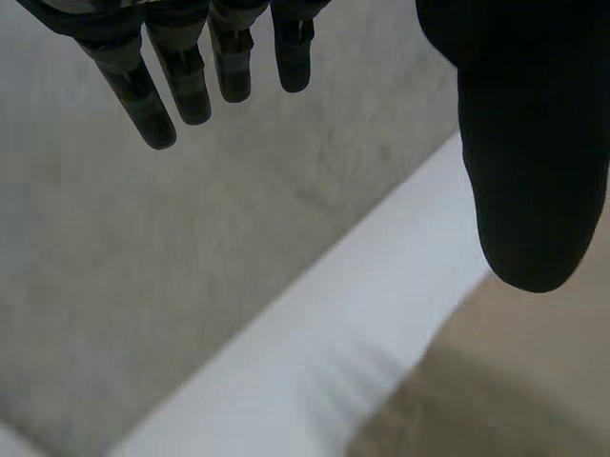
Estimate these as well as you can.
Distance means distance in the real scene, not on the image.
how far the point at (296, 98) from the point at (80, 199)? Close to 39.7cm.
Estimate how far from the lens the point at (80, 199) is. The depth is 57.7cm.
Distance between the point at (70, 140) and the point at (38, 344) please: approx 31.8cm
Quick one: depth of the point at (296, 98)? The point at (296, 98) sits about 67.7cm away.
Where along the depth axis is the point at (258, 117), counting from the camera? That's 65.8cm.
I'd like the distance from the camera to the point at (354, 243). It's about 68.1cm away.
